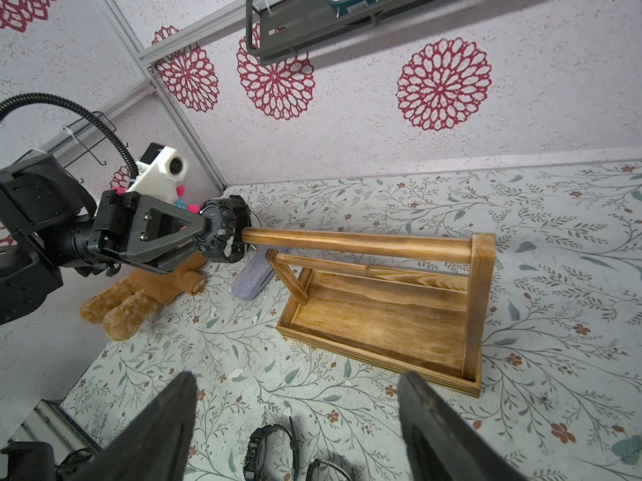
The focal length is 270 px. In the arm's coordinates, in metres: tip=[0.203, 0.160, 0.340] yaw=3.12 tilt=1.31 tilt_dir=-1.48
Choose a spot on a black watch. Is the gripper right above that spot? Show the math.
Black watch: pixel (257, 448)
Where the gripper would land: below the image
Error right in the image: about -0.173 m
Error up in the image: about 0.045 m
Image right, in the arm's axes = (cos(yaw), sin(yaw)) = (cos(3.12), sin(3.12)) = (-1.000, 0.022)
Image up, in the arm's axes = (-sin(yaw), cos(yaw)) = (-0.022, -1.000)
Move = error right * image right + error up * image up = -0.173 * (-1.000, 0.022) + 0.045 * (-0.022, -1.000) = (0.172, -0.049) m
New position = tip + move = (0.203, 0.160) + (0.172, -0.049) = (0.375, 0.111) m
Length of the move = sqrt(0.172^2 + (-0.049)^2) = 0.179 m
Lined up (within 0.02 m)? 0.179 >= 0.02, so no
